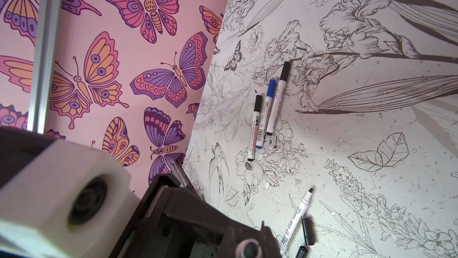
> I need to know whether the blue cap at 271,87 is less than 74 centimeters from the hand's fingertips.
yes
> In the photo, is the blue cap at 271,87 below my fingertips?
No.
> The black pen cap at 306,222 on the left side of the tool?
no
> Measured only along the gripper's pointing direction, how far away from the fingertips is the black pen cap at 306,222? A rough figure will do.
Roughly 0.13 meters.
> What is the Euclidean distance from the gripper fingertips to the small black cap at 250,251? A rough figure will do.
The gap is 0.02 meters.
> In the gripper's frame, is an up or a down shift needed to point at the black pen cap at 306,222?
Move the gripper down.
